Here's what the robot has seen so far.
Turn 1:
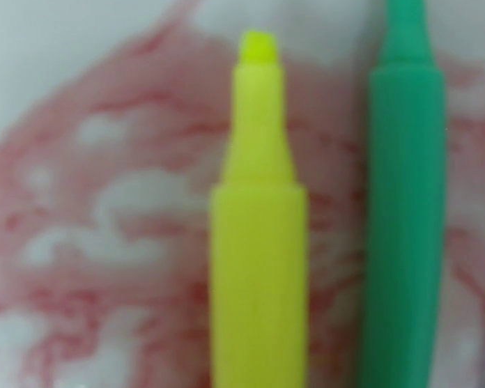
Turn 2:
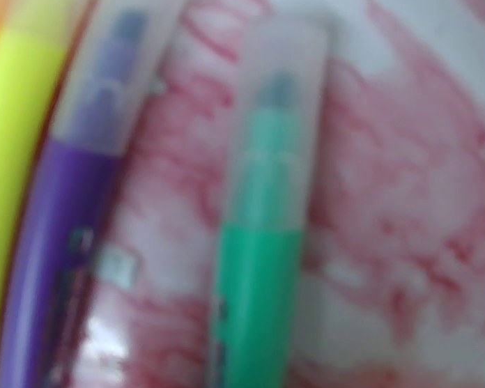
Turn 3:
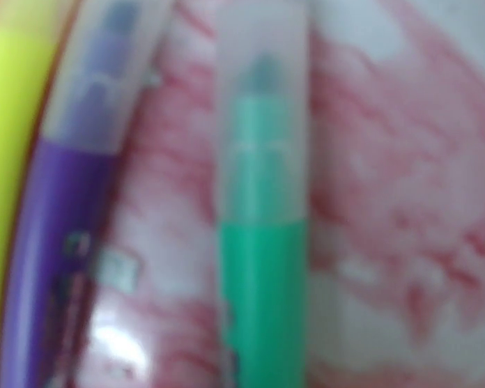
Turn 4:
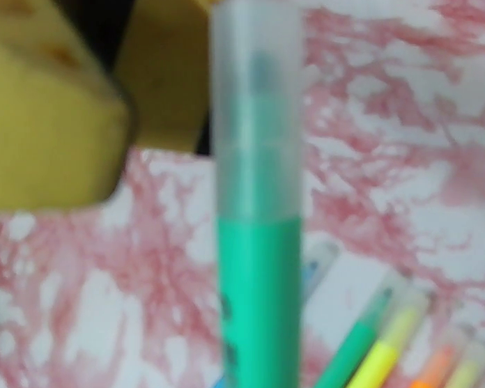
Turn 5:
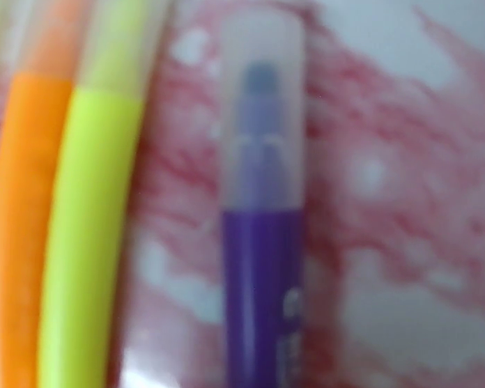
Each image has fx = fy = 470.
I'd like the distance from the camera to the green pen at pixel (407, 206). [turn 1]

7.8 cm.

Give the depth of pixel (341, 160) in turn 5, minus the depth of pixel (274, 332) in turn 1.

2.3 cm.

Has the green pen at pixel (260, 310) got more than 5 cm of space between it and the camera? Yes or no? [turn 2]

Yes.

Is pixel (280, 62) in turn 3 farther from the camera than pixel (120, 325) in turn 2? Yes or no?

No.

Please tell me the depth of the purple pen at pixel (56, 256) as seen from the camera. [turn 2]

7.9 cm.

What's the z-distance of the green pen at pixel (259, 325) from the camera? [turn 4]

7.3 cm.

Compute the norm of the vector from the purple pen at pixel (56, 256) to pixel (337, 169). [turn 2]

5.5 cm.

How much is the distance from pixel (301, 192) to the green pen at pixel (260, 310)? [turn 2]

2.2 cm.

